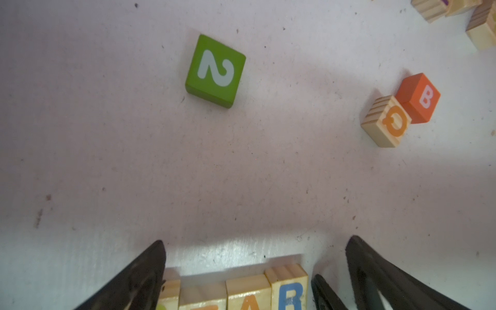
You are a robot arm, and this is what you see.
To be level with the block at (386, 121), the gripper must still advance 7.4 cm.
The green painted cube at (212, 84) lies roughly 9.0 cm from the fingertips.
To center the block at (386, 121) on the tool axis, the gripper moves 11.2 cm to the right and 4.6 cm up.
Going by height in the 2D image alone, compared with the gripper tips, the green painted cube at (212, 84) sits higher.
